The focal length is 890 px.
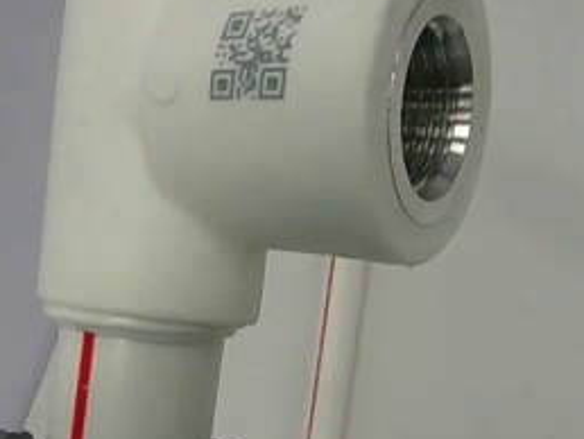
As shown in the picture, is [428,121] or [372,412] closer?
[428,121]

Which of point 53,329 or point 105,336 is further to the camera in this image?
point 53,329

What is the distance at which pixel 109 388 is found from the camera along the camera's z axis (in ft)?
0.40

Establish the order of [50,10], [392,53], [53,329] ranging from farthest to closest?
[53,329] > [50,10] > [392,53]

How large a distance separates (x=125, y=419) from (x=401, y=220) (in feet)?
0.15

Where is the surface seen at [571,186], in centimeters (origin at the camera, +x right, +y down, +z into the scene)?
(14.1, -1.5, 49.2)

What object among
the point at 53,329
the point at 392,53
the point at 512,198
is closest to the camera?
the point at 392,53

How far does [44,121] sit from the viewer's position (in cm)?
62.1

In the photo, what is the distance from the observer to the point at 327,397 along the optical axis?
1.826ft

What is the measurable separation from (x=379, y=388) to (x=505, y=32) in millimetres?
209

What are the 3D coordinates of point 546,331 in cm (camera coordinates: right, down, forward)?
(13.1, 6.0, 48.8)

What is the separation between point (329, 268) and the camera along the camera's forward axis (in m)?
0.57

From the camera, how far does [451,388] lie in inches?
20.18

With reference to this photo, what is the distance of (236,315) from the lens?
123mm

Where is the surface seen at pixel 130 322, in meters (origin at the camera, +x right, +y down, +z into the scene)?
(-0.022, 0.014, 0.119)

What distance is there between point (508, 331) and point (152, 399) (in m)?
0.40

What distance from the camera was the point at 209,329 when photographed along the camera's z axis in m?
0.12

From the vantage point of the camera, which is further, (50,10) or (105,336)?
(50,10)

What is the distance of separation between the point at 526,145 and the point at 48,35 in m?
0.31

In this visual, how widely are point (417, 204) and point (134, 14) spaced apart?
0.04 m

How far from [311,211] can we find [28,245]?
57.9cm

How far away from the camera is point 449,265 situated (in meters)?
0.52

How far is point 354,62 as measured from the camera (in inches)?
4.09
